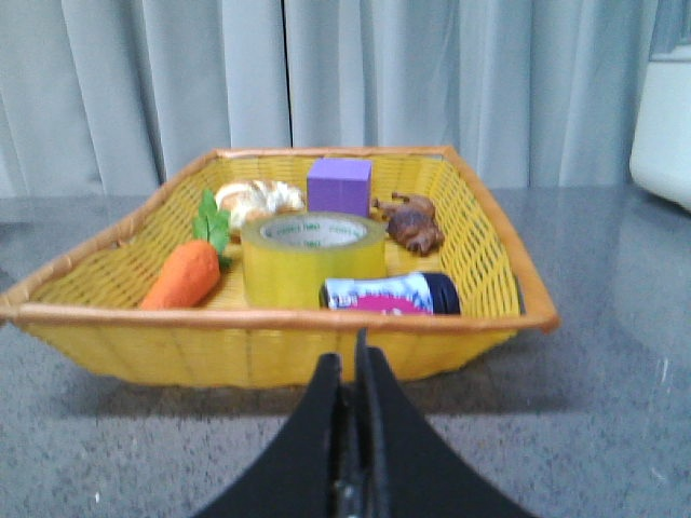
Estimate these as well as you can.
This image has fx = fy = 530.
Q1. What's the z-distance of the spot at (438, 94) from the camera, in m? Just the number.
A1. 0.750

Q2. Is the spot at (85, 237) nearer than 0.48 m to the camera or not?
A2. No

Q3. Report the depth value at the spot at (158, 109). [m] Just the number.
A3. 0.744

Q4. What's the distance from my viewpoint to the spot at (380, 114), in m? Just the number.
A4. 0.752

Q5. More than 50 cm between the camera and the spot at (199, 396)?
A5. No

